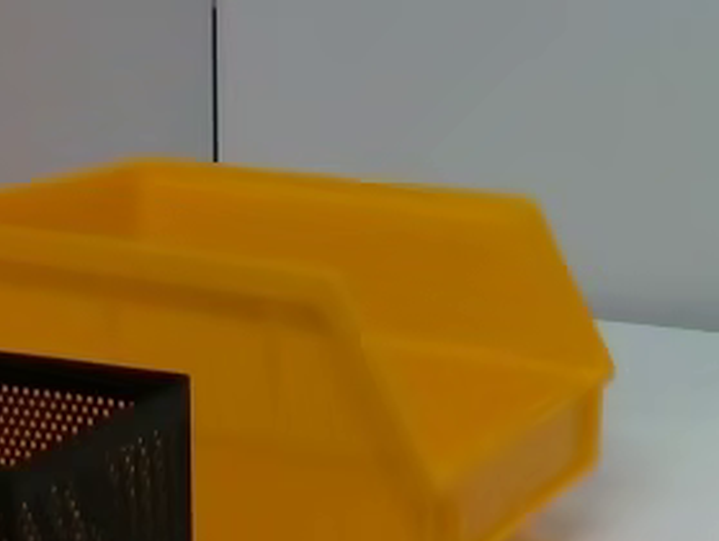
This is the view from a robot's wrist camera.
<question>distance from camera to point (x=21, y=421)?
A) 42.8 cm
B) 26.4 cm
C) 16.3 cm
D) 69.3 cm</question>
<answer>A</answer>
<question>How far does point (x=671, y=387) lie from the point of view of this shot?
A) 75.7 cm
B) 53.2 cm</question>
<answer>A</answer>
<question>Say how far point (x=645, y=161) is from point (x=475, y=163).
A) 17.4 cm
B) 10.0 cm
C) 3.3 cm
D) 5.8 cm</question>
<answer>B</answer>
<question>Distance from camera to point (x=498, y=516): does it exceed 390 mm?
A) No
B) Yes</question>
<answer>B</answer>
